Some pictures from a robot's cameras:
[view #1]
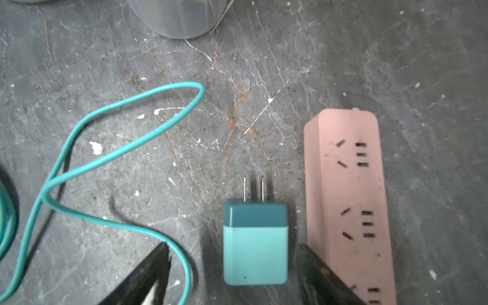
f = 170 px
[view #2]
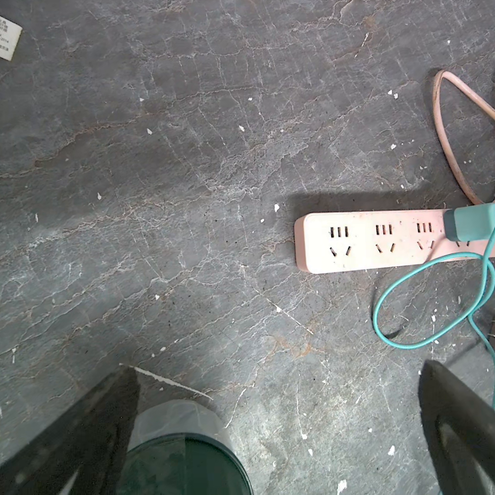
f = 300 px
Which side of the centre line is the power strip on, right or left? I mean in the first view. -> right
